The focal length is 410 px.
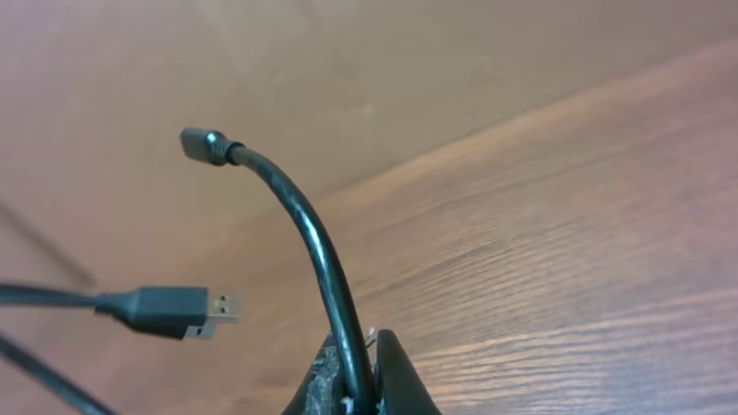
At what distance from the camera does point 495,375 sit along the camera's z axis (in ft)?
1.105

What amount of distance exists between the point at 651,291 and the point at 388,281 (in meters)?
0.263

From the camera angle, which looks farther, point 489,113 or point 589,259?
point 489,113

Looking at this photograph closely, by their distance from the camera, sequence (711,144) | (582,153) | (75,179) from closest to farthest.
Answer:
(711,144)
(582,153)
(75,179)

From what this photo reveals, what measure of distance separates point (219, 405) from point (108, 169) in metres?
0.543

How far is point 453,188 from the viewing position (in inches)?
22.19

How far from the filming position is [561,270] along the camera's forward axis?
1.250 feet

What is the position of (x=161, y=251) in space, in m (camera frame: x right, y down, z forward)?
(-0.459, 0.098, 0.903)

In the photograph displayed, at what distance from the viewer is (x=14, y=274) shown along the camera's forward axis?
0.895m

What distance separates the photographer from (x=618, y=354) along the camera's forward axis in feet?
0.994

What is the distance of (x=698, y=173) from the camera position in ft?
1.264

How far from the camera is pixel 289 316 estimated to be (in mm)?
528

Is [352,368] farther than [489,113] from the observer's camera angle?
No

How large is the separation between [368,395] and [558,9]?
1.979ft

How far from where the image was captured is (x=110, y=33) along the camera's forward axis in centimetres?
61.7

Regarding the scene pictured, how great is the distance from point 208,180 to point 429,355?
0.561m

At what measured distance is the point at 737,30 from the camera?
51.7 cm

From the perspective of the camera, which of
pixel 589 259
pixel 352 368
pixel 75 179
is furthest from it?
pixel 75 179

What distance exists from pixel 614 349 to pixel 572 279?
0.246ft

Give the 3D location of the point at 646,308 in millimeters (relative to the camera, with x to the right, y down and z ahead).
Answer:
(219, 80, 317)

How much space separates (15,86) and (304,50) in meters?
0.519

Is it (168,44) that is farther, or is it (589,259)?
(168,44)

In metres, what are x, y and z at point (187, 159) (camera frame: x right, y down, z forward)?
(-0.334, -0.089, 0.744)
